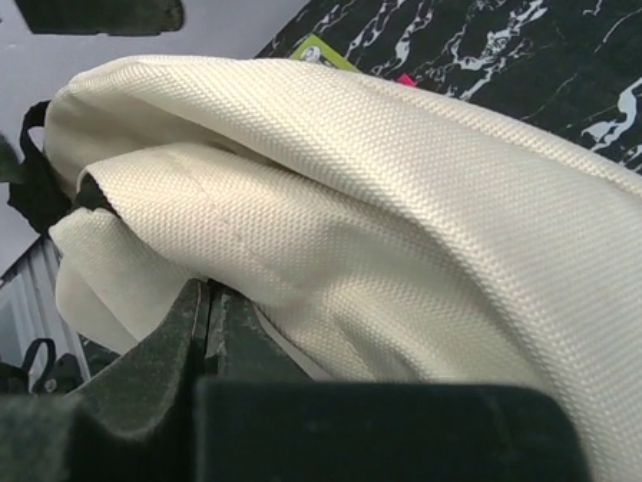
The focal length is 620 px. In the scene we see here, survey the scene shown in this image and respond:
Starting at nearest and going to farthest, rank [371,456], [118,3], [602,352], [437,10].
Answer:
[371,456] → [602,352] → [118,3] → [437,10]

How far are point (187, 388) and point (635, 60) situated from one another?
1.679 ft

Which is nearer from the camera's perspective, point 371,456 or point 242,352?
point 371,456

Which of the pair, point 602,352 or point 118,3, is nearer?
point 602,352

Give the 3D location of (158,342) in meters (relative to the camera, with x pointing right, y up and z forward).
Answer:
(-0.026, -0.016, 0.098)

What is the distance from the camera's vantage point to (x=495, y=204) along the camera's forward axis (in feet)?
0.440

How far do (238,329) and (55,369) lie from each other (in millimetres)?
672

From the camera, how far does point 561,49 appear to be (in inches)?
21.00

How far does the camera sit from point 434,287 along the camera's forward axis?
13.5 cm

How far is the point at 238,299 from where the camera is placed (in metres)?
0.124

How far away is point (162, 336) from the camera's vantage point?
100 millimetres

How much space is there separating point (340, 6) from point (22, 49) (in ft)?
1.194

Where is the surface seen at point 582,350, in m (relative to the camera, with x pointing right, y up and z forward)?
(0.051, -0.021, 0.129)

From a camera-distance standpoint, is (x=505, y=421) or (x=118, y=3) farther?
(x=118, y=3)

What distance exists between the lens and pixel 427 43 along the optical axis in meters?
0.614

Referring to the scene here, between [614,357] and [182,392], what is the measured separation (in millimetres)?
91

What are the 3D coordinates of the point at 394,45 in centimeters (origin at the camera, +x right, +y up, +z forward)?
(7.3, 19.8, 63.5)

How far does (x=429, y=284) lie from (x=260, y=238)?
3.7 centimetres

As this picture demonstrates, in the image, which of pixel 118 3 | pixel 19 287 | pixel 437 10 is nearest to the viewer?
pixel 118 3

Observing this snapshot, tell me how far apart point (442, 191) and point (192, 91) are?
59 mm

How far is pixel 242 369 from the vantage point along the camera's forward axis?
3.39 inches

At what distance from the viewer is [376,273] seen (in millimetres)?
137

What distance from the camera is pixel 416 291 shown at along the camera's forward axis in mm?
137
